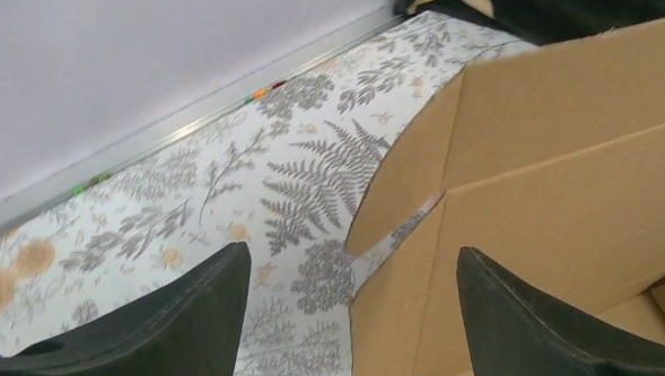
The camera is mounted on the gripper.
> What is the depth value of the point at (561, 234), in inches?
Approx. 9.9 in.
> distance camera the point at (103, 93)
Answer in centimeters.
Approx. 41.9 cm.
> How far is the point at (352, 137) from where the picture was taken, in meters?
Approx. 0.475 m.
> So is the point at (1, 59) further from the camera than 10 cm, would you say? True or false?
True.
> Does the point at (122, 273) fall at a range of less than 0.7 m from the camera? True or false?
True.
